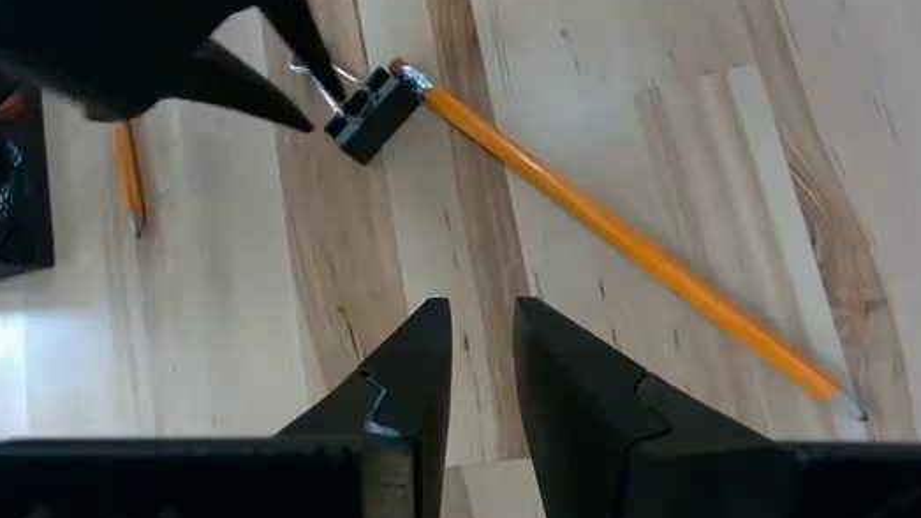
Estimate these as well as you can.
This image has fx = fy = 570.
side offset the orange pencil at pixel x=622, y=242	4.9 cm right.
